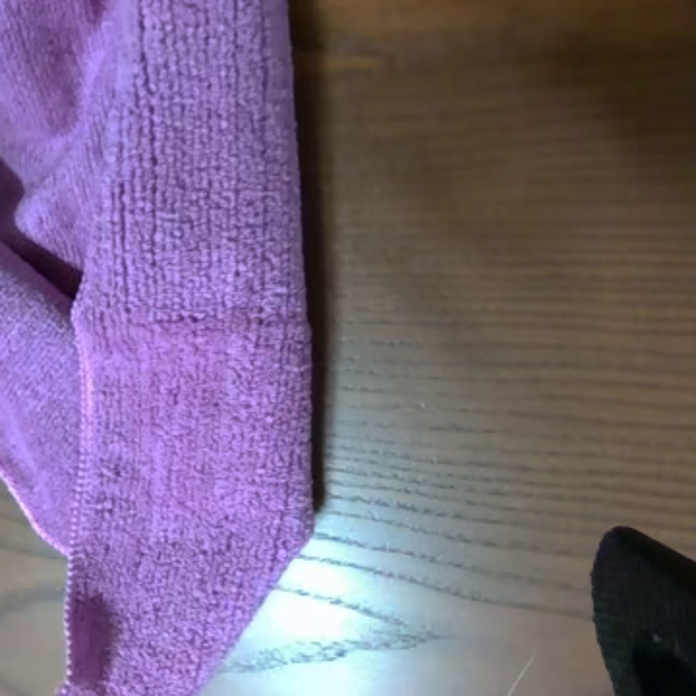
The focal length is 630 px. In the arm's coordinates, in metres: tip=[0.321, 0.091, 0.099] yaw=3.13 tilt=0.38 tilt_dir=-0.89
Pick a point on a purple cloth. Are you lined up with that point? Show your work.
Purple cloth: pixel (8, 215)
Spot straight below the gripper: (366, 408)
Offset right in the picture ~ -0.124 m
Offset up in the picture ~ 0.061 m
Picture right, in the arm's axes = (cos(yaw), sin(yaw)) = (cos(3.13), sin(3.13)) = (-1.000, 0.012)
Picture up, in the arm's axes = (-sin(yaw), cos(yaw)) = (-0.012, -1.000)
Move = offset right * picture right + offset up * picture up = -0.124 * (-1.000, 0.012) + 0.061 * (-0.012, -1.000) = (0.123, -0.062) m
New position = tip + move = (0.321, 0.091) + (0.123, -0.062) = (0.444, 0.029) m
Distance to move = sqrt(0.123**2 + (-0.062)**2) = 0.138 m
Lined up (within 0.02 m)? 0.138 >= 0.02, so no
